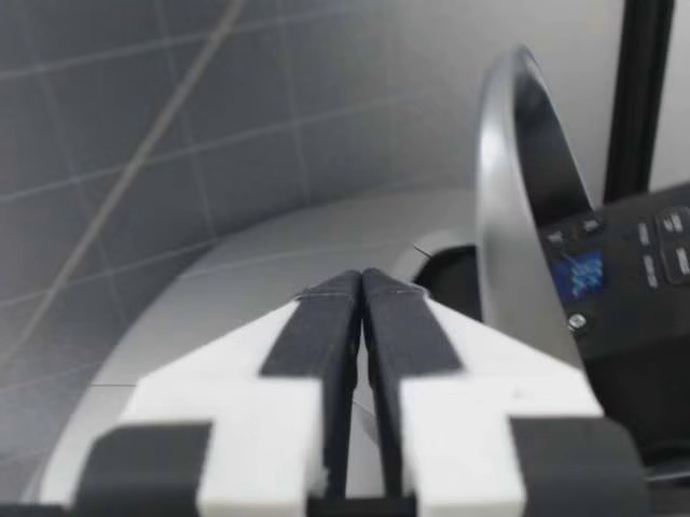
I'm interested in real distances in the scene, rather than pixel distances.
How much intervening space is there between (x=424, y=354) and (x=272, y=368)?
1.7 centimetres

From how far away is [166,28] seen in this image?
279 mm

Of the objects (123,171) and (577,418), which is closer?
(577,418)

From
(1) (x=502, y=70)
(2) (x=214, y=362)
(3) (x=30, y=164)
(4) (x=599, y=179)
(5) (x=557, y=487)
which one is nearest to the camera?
(5) (x=557, y=487)

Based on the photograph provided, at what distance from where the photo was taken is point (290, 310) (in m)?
0.095

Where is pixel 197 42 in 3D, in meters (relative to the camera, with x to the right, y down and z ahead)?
(-0.070, -0.089, 0.286)

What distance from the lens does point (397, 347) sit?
0.260ft

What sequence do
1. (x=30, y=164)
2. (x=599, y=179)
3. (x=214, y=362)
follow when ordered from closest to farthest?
(x=214, y=362)
(x=30, y=164)
(x=599, y=179)

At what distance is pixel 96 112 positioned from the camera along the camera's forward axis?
28.1 cm

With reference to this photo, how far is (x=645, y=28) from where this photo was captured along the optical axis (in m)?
0.366

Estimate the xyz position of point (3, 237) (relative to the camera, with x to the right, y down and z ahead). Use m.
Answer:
(-0.152, -0.007, 0.289)

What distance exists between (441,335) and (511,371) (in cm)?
1.4

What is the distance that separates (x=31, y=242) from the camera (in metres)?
0.294

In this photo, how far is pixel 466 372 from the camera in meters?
0.071

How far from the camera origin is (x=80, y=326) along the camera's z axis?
321 millimetres

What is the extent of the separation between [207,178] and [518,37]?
0.171m

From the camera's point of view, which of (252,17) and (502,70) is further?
(252,17)

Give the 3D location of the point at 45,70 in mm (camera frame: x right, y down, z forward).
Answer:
(-124, -72, 267)

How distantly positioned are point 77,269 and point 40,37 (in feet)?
0.333

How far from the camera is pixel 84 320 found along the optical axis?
32.0 centimetres

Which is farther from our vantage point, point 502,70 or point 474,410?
point 502,70
